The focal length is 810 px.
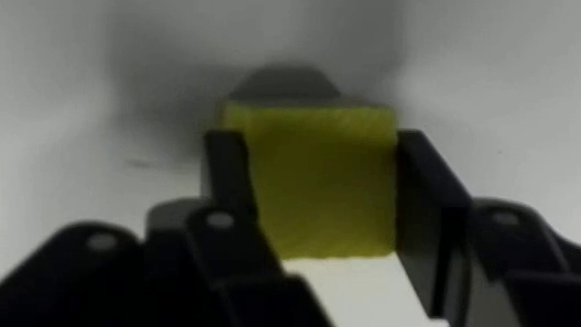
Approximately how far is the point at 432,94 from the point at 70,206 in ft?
0.295

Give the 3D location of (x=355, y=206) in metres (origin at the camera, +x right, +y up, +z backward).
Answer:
(0.012, -0.008, -0.165)

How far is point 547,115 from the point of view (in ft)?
0.686

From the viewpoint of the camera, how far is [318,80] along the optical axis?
193 millimetres

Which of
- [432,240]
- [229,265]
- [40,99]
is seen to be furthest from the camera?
[40,99]

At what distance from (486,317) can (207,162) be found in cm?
5.9

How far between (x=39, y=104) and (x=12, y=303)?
0.261 feet

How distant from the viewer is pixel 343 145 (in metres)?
0.163

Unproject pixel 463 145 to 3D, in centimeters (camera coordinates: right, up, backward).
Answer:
(4.1, 0.5, -20.5)

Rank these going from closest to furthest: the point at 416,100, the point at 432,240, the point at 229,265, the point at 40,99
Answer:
the point at 229,265 → the point at 432,240 → the point at 40,99 → the point at 416,100

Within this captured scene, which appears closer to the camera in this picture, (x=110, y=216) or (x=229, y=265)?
(x=229, y=265)

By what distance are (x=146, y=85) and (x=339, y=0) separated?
50 millimetres

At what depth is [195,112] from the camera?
0.185 metres

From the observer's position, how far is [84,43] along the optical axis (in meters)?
0.175

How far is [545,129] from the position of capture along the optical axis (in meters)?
0.209

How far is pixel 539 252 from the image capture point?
127 millimetres

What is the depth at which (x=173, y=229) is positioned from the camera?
0.134 m

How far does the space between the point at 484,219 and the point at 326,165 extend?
0.038 meters

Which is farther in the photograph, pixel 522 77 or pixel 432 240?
pixel 522 77

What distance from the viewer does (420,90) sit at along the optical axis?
0.655ft

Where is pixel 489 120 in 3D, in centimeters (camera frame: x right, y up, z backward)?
(4.7, 1.1, -20.5)
